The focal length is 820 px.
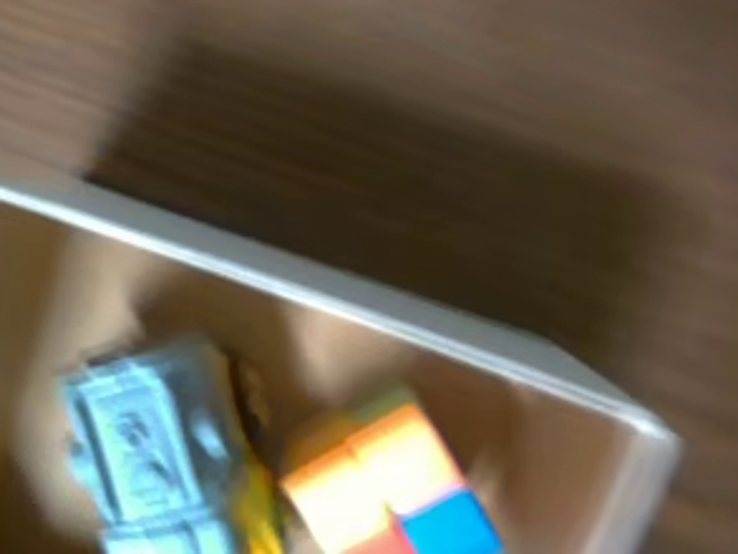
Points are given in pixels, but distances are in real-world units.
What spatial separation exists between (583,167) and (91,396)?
186 millimetres

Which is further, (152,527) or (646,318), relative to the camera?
(646,318)

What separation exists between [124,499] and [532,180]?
0.583 ft

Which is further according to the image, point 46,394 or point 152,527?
point 46,394

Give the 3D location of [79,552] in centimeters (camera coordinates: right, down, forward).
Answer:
(-11.4, 11.0, 30.6)

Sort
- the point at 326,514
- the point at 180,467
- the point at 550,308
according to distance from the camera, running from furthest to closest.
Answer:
1. the point at 550,308
2. the point at 326,514
3. the point at 180,467

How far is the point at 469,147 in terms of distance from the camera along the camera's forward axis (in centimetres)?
30.2

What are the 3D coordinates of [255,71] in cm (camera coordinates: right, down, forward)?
(-4.1, -7.3, 29.3)

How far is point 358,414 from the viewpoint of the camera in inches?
11.70

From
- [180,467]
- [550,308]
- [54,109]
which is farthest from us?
[550,308]

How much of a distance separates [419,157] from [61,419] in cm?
16.7

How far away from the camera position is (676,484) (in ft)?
1.054

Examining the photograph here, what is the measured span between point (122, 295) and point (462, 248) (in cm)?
12.6

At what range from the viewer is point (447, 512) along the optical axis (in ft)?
0.856

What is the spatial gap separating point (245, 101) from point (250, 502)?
140 mm

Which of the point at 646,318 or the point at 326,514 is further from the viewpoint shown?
the point at 646,318

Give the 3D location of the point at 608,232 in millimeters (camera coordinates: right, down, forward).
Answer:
(82, -15, 309)

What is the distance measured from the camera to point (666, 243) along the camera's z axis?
31.1cm

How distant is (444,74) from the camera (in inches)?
11.75

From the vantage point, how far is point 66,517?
304mm

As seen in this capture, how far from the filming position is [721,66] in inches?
12.02

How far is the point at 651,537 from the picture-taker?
1.061 feet
